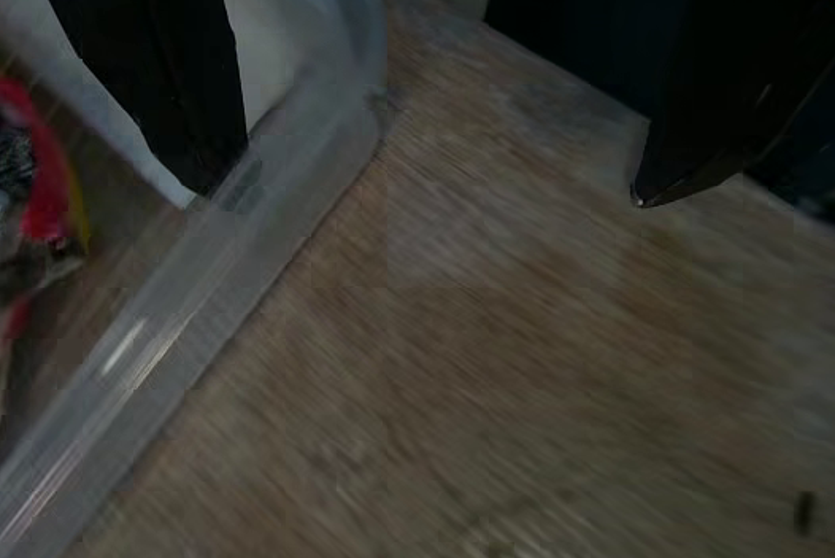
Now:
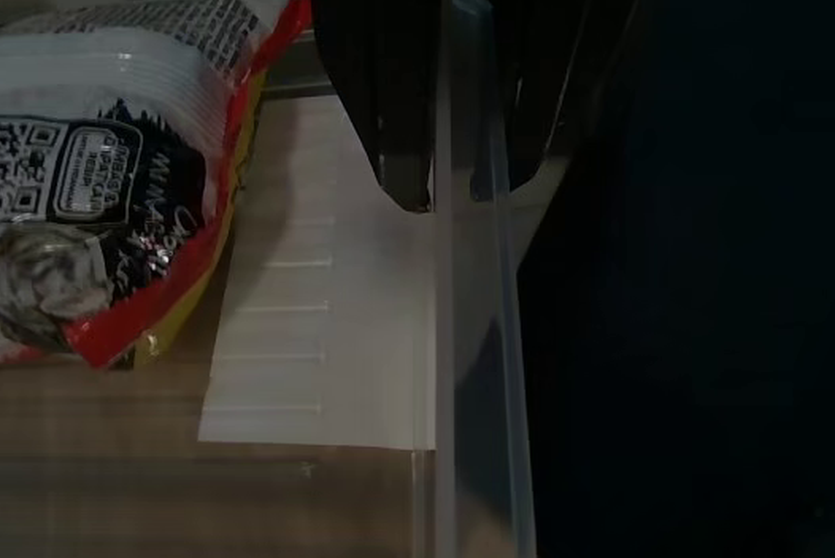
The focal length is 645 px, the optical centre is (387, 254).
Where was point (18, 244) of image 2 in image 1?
moved
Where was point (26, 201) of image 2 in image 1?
moved
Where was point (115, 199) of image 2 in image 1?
moved
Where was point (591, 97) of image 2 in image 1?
on the gripper
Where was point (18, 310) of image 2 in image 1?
moved
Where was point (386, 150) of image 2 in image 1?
on the gripper
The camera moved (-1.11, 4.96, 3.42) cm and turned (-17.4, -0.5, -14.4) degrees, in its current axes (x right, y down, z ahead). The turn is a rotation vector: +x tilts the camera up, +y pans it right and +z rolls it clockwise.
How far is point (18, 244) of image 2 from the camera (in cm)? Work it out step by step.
In image 1: it moved, so can't triangulate
Depth by eye ≈ 12.4 cm
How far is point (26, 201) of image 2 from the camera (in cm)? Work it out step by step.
In image 1: it moved, so can't triangulate
Depth by eye ≈ 12.4 cm
